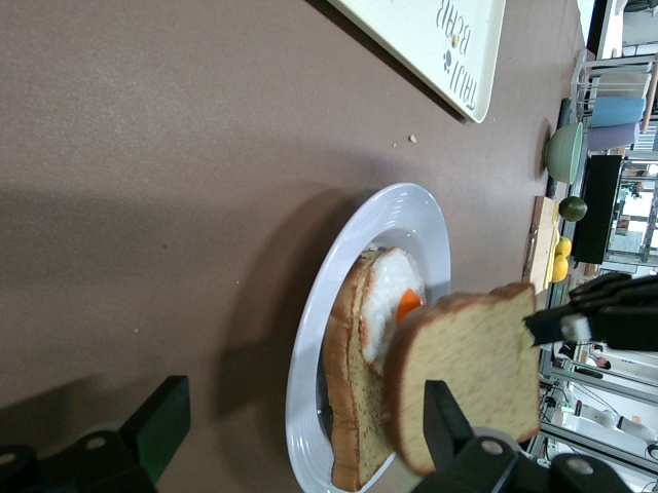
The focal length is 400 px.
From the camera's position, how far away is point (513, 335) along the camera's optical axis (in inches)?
12.47

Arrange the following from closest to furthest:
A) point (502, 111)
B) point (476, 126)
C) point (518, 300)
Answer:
point (518, 300)
point (476, 126)
point (502, 111)

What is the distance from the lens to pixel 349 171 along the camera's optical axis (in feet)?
0.880

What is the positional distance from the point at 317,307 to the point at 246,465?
10.6cm

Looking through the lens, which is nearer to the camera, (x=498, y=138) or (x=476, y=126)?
(x=476, y=126)

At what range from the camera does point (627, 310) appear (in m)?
0.297

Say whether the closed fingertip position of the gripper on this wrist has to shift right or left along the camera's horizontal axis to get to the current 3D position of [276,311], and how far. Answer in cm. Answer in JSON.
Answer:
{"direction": "left", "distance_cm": 2.2}

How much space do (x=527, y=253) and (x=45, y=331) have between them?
3.041 feet

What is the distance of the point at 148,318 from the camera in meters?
0.165

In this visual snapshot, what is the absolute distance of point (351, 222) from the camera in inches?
8.49

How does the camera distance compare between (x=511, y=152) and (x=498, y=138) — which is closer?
(x=498, y=138)

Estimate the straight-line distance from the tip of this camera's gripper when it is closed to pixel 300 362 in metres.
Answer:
0.035

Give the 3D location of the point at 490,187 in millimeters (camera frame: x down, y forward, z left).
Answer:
(-90, 563, -225)

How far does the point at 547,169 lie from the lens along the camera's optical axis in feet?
2.960

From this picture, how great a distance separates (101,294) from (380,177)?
21.2 centimetres

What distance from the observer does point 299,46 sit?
0.694 feet

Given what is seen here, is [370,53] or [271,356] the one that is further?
[370,53]

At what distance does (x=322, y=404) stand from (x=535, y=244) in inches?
31.25

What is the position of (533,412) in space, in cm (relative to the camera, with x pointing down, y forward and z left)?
(13.7, 33.4, -17.0)

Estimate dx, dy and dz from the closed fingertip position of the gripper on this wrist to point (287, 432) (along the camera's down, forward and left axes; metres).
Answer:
(0.029, 0.035, 0.012)

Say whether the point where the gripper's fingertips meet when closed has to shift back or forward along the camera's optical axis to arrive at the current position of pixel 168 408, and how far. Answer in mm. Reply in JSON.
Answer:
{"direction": "back", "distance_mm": 32}

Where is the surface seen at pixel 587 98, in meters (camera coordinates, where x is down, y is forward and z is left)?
(-0.411, 1.060, -0.685)

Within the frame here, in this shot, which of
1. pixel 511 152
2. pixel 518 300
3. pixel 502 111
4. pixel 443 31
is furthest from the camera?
pixel 511 152

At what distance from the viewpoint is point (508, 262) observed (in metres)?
0.732

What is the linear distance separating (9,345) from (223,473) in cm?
13.4

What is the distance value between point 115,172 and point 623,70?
1.286 m

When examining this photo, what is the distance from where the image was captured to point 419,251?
315mm
